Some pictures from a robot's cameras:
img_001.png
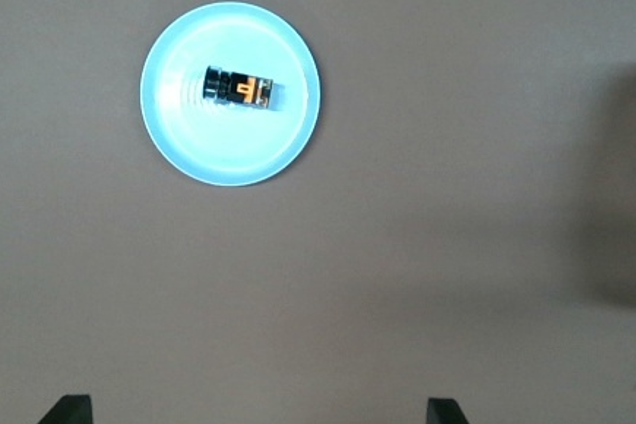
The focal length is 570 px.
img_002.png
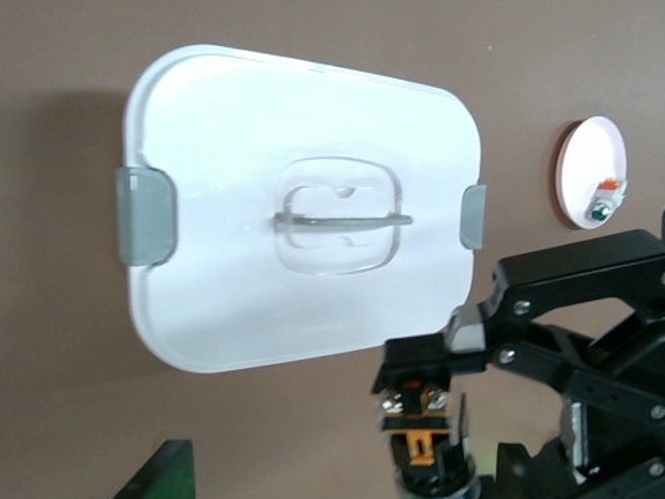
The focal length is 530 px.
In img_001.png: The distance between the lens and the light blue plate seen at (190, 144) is 0.598 meters.
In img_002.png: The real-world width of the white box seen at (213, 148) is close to 0.236 meters.
